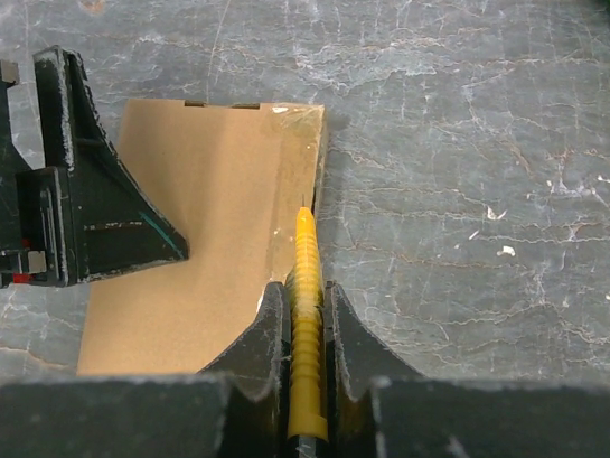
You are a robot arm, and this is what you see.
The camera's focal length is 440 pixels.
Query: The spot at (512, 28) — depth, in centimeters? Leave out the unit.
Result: 29.7
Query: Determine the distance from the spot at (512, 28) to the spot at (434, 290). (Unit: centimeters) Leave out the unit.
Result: 18.8
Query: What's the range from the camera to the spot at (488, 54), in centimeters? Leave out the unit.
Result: 29.6
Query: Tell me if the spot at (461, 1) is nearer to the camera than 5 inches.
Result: Nope.
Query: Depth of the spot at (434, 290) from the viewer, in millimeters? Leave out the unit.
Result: 271
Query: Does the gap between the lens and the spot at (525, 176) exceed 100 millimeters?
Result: Yep.
